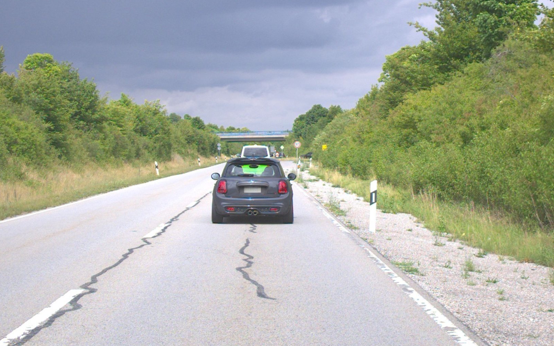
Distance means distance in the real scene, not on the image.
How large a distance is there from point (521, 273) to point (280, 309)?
6894 mm

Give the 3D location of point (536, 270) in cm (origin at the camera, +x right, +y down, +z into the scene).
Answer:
(397, 148, 1801)

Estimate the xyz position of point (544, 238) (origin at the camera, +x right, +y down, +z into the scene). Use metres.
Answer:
(4.77, 1.16, 20.97)

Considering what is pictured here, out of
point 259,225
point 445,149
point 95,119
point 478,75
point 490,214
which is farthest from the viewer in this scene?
point 95,119

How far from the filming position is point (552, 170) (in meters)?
22.7

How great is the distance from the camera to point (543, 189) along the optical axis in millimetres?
23304

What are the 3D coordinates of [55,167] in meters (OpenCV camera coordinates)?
(-10.54, -0.28, 55.85)

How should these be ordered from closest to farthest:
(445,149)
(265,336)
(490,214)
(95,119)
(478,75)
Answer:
(265,336), (490,214), (445,149), (478,75), (95,119)

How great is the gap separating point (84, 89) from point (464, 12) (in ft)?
85.6

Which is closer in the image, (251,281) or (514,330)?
(514,330)

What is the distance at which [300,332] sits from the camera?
9.98m

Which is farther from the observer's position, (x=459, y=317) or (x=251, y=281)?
(x=251, y=281)

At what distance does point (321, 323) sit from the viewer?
1052 cm

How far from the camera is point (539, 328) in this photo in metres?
10.7

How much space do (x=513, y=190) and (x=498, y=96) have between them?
55.6 ft

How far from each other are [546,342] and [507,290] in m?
3.72

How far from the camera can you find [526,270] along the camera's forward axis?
17.6m

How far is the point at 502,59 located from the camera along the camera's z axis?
48890 mm

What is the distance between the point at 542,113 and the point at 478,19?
2771 centimetres

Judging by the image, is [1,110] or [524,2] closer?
[524,2]

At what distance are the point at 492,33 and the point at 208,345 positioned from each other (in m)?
42.2

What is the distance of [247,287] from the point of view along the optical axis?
1325 cm

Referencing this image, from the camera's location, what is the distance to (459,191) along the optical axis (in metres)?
32.9
